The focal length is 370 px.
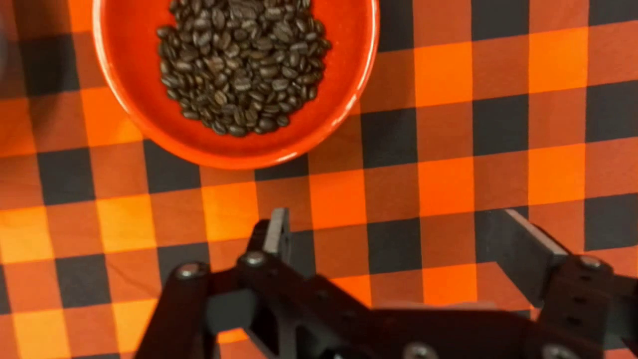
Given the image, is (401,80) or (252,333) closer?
(252,333)

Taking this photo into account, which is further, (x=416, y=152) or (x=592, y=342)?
(x=416, y=152)

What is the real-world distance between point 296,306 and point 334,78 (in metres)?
0.184

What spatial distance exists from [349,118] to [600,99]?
180mm

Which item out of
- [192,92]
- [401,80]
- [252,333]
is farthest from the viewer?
[401,80]

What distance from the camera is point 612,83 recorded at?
26.1cm

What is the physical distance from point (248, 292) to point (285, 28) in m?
0.187

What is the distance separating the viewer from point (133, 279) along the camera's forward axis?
0.284 metres

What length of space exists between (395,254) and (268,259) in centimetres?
18.2

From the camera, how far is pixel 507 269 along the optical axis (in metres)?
0.148

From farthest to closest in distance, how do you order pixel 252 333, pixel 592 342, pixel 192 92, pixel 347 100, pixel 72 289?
pixel 72 289 → pixel 192 92 → pixel 347 100 → pixel 252 333 → pixel 592 342

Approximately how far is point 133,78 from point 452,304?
0.906ft

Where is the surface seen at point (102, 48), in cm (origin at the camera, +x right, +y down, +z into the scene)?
(-12.5, -7.6, 21.1)

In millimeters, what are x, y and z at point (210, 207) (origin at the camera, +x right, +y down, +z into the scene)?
(-82, 20, 276)

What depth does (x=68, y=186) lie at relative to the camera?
275 millimetres

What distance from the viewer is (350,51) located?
22.9cm

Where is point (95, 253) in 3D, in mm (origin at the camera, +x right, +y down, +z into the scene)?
(-172, 56, 281)

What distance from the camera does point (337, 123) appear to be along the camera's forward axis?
0.216 m

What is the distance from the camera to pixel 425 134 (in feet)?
0.876

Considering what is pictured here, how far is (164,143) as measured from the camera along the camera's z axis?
21.5 cm

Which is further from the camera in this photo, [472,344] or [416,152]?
[416,152]

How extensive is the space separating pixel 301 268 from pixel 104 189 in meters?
0.160

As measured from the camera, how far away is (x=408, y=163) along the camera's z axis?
0.270 metres
